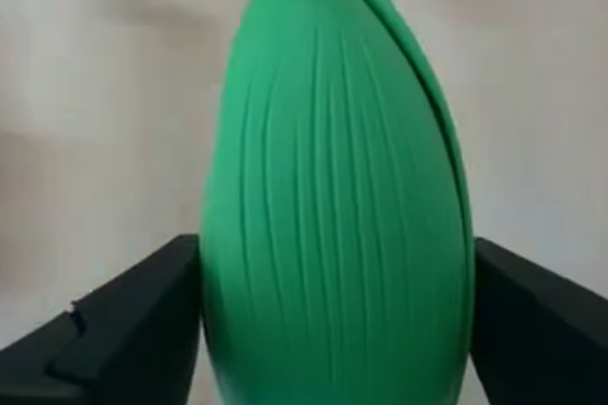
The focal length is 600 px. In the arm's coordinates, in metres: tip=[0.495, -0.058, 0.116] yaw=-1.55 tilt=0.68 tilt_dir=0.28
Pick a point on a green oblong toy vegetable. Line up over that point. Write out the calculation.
Green oblong toy vegetable: at (337, 250)
Where the gripper would land: (330, 261)
Offset right in the picture ~ 0.004 m
Offset up in the picture ~ -0.002 m
Picture right, in the arm's axes = (cos(yaw), sin(yaw)) = (cos(-1.55), sin(-1.55)) = (0.021, -1.000)
Picture up, in the arm's axes = (-sin(yaw), cos(yaw)) = (1.000, 0.021)
Move = offset right * picture right + offset up * picture up = 0.004 * (0.021, -1.000) + (-0.002) * (1.000, 0.021) = (-0.002, -0.004) m
Goal = tip + move = (0.495, -0.058) + (-0.002, -0.004) = (0.493, -0.062) m
Length of the move = sqrt((-0.002)**2 + (-0.004)**2) = 0.004 m
Lined up to begin with (within 0.02 m)? 0.004 < 0.02, so yes
